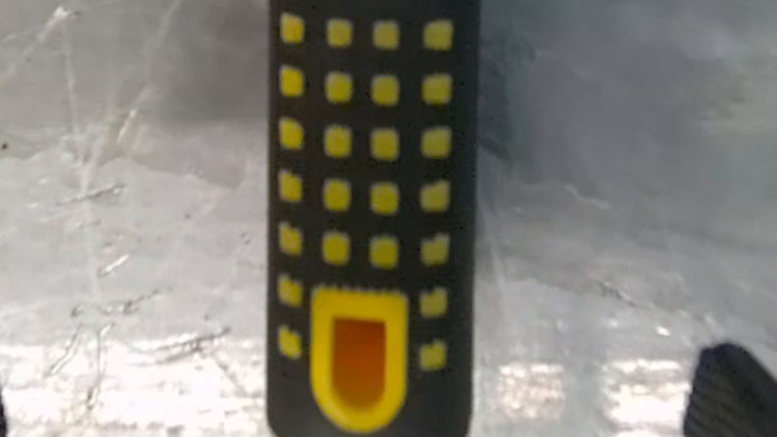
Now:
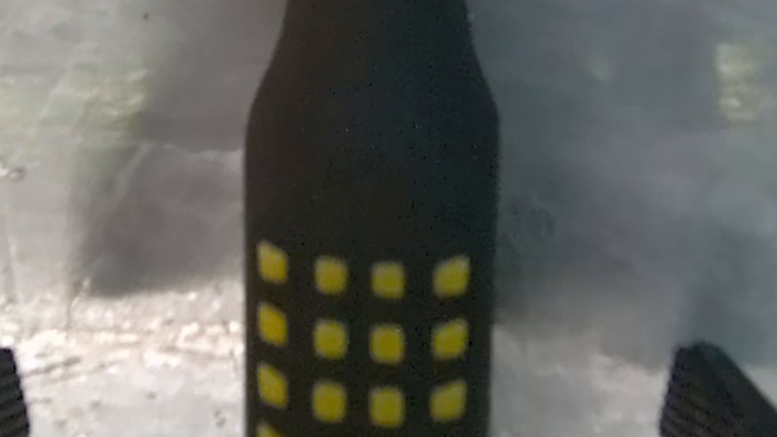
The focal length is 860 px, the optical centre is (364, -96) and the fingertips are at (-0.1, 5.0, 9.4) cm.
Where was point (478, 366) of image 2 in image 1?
[462, 121]
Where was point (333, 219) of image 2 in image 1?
out of view
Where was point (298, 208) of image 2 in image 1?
out of view
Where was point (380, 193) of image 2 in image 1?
out of view
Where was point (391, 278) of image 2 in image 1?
[389, 33]
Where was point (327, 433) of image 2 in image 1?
[336, 169]
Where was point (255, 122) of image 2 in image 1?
out of view
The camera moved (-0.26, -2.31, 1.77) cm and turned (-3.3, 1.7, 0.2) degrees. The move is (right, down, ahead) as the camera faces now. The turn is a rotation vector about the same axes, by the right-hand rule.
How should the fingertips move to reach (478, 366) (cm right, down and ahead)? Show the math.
Same point in image 1: (462, 121)
Lens distortion: small
With the camera's turn undone = (462, 121) rotated by (3.3, -1.7, -0.2) degrees = (436, 68)
Parallax in y = 68 − 366 = -298 px
Pixels from centre = 68 − (-96) = 164 px
Depth = (focal length × move down − pixels from centre × move ahead) / parallax = (860 × (-2.31) − 164 × 1.77) / (-298) = (-1986.6 − 290.28) / (-298) = -2276.88 / (-298) = 7.6 cm
Right of the camera ≈ 1.0 cm
Down from the camera ≈ 3.9 cm
Offset = (right, down, depth) − fingertips = (1.0, 3.9, 7.6) − (-0.1, 5.0, 9.4) = (1.1, -1.1, -1.8) cm
Would closing now pinch that exact spot? no
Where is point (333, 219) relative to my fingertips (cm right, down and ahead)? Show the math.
Same point in image 1: out of view, so can't triangulate
Depth by eye ≈ 7.7 cm
Right of the camera ≈ -0.3 cm
Down from the camera ≈ 2.6 cm
Offset = (right, down, depth) − fingertips = (-0.3, 2.6, 7.7) − (-0.1, 5.0, 9.4) = (-0.2, -2.4, -1.7) cm
Would closing now pinch that exact spot? no
